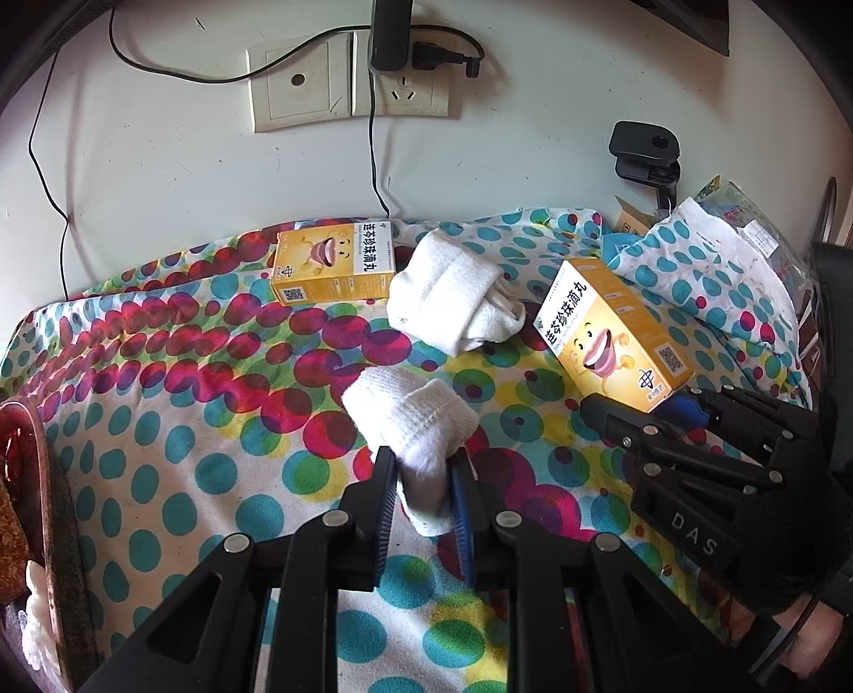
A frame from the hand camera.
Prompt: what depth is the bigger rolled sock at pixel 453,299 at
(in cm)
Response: 17.0 cm

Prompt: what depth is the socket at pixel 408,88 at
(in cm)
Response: 19.8 cm

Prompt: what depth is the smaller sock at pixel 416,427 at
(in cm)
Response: 10.5 cm

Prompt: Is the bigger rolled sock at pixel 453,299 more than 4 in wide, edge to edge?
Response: no

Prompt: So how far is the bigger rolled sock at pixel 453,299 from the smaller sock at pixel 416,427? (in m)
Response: 0.088 m

